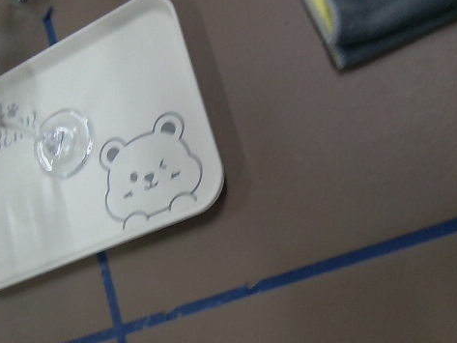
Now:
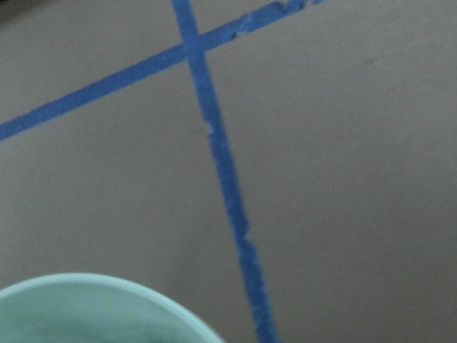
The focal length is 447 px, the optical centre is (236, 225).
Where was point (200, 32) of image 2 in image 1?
[122, 322]
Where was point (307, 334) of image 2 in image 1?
out of view
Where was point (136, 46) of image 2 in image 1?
[89, 324]
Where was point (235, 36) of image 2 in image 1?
[141, 328]
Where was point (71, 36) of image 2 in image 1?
[53, 311]
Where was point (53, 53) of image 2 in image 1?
[44, 320]
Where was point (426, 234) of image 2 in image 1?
out of view
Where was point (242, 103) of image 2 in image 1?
out of view
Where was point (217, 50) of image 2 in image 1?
[132, 334]
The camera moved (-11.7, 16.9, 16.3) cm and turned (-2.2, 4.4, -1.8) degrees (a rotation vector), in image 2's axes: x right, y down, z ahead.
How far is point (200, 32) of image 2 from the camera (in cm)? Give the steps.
Match in image 1: (122, 322)
Lens distortion: small
Corrected for the turn = (122, 322) rotated by (2.2, -4.4, 1.8) degrees = (83, 302)
Parallax in y = 302 - 32 = 270 px
Pixels from centre = 302 - 225 = 77 px
Depth = (focal length · move down - pixels from centre · move ahead) / parallax = (447 · 16.9 - 77 · 16.3) / 270 = (7554.3 - 1255.1) / 270 = 6299.2 / 270 = 23.3 cm
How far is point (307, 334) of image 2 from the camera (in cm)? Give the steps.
Match in image 1: out of view, so can't triangulate
Estimated depth ≈ 20.7 cm
